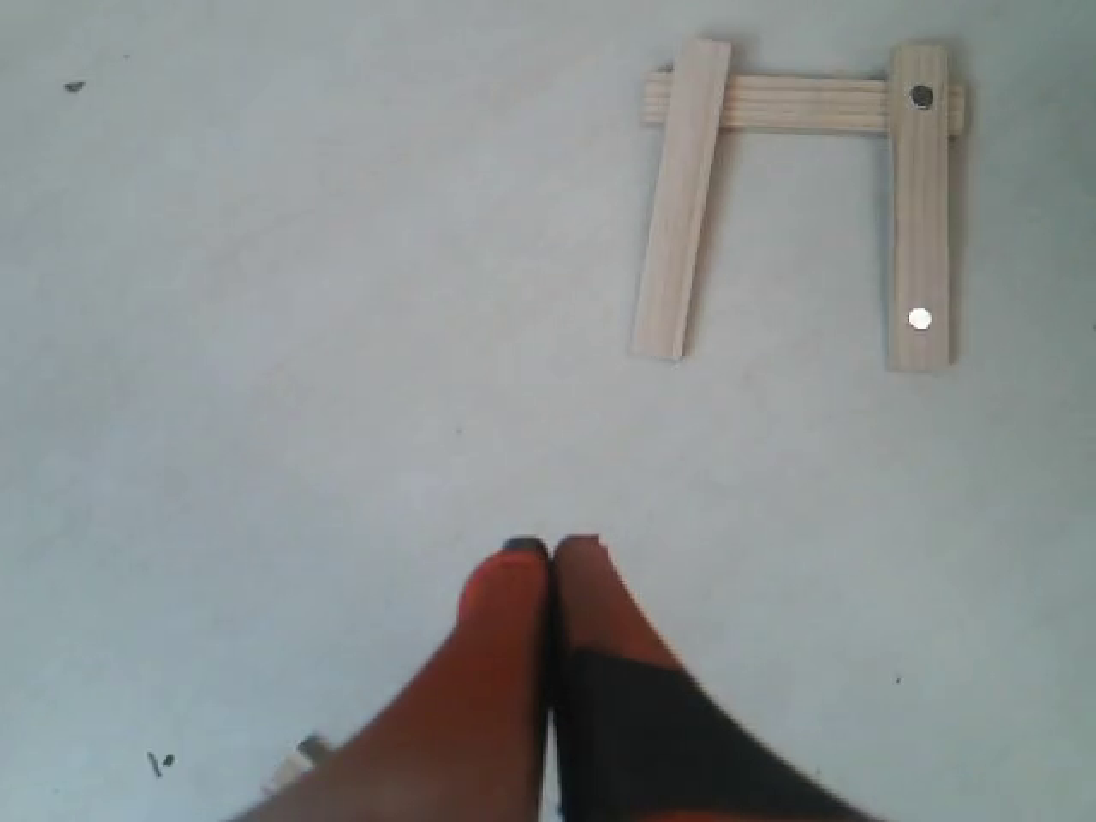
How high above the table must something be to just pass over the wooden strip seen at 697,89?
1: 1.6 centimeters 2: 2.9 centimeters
1
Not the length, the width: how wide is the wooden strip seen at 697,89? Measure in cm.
1.7 centimeters.
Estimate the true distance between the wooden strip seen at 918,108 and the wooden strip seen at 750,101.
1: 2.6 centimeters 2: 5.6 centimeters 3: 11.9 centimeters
2
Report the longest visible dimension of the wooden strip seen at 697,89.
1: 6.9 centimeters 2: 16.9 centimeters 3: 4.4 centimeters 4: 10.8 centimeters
4
